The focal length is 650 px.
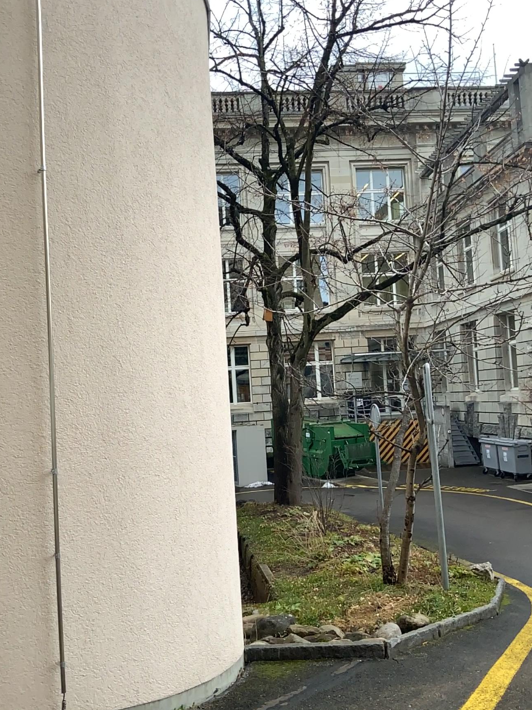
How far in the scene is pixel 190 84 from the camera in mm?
4105

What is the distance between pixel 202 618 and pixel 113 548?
80 cm

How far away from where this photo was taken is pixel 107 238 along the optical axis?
11.4 feet

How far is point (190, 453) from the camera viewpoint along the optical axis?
12.5ft

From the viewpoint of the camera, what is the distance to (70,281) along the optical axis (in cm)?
334

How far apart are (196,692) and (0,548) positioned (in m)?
1.44

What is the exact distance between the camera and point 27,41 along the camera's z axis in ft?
11.0

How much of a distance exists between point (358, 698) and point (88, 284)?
8.98ft

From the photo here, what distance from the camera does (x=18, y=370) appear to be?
3.19 m

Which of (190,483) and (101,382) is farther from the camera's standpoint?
(190,483)

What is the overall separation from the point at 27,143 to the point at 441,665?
3929 mm

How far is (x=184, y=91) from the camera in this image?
407 centimetres

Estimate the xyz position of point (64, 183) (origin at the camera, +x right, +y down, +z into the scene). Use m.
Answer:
(-1.04, -0.89, 3.38)

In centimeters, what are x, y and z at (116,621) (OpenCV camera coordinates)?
(-76, 136, 332)

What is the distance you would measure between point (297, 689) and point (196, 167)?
319cm

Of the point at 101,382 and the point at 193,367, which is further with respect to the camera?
the point at 193,367

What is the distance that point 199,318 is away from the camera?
3.95 m

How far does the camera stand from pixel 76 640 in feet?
10.5

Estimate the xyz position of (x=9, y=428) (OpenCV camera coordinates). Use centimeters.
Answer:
(-125, 36, 316)

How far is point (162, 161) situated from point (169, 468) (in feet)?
5.83
